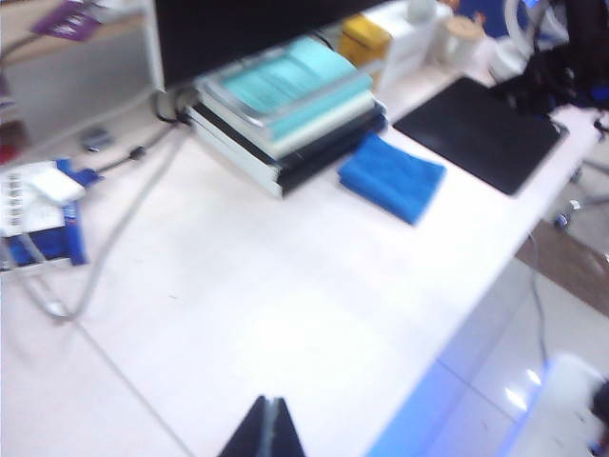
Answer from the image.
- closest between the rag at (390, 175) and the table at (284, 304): The table.
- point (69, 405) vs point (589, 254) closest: Point (69, 405).
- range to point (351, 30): 82.3 centimeters.
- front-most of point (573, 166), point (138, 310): Point (138, 310).
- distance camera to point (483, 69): 106.9 centimeters.
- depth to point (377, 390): 50.8 centimeters.
